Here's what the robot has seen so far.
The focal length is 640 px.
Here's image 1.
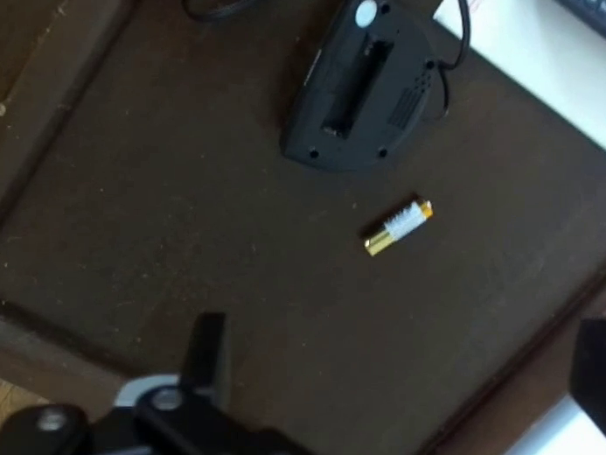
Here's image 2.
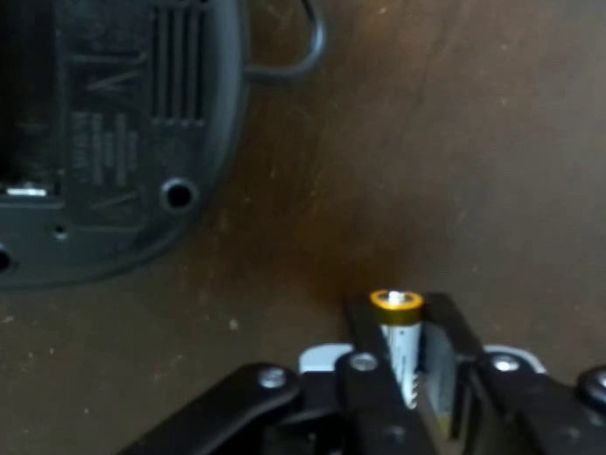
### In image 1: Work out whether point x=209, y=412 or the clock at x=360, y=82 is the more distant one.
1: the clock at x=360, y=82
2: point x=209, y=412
1

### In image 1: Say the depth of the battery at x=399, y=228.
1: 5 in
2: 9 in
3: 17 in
3

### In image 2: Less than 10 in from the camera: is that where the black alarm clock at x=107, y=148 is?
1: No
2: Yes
2

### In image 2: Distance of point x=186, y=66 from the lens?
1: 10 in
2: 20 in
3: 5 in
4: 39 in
3

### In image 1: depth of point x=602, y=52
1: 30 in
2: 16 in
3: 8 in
2

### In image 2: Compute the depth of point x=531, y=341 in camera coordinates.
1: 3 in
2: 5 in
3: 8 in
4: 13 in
3

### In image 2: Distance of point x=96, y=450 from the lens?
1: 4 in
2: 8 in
2

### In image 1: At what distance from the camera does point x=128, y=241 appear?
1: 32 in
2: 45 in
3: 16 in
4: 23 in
3

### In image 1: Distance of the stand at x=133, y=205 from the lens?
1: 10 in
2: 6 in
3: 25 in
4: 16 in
4

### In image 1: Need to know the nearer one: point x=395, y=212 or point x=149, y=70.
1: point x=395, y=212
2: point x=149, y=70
2

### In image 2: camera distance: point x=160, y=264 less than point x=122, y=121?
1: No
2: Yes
1

